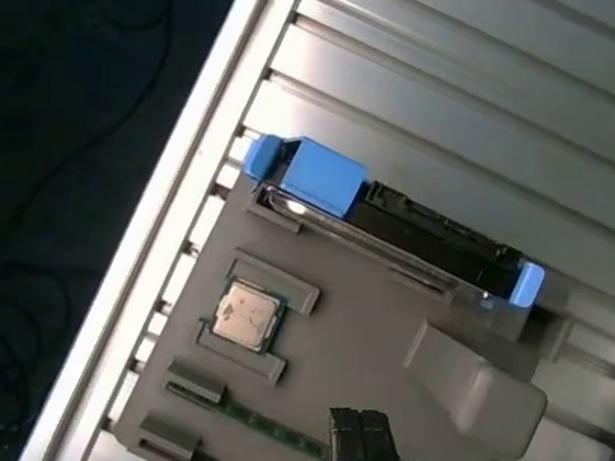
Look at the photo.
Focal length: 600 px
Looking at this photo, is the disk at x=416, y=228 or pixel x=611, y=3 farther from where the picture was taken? Pixel x=611, y=3 is the more distant one.
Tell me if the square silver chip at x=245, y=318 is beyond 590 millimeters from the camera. no
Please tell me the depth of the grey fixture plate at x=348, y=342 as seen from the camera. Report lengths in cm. Somewhere near 37 centimeters.
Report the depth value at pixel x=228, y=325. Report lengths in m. Its depth is about 0.35 meters.
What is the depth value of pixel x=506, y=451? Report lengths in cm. Depth: 23 centimeters.
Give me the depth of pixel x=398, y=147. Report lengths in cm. Looks like 37 centimeters.
